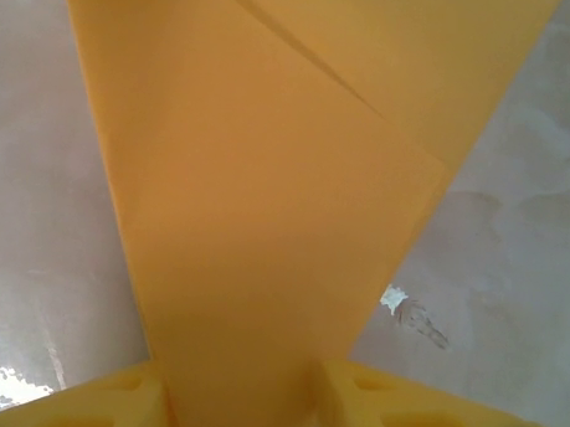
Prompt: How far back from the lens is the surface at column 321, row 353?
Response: 9.8 cm.

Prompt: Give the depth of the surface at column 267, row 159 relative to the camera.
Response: 9.4 cm.

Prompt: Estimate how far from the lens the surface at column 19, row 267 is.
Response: 9.1 cm.

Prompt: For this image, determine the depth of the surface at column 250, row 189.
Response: 9.4 cm.

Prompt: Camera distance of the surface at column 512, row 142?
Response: 10.9 cm.

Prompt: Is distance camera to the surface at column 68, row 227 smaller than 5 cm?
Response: Nope.

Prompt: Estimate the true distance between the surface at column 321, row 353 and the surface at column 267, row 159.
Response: 4.0 cm.

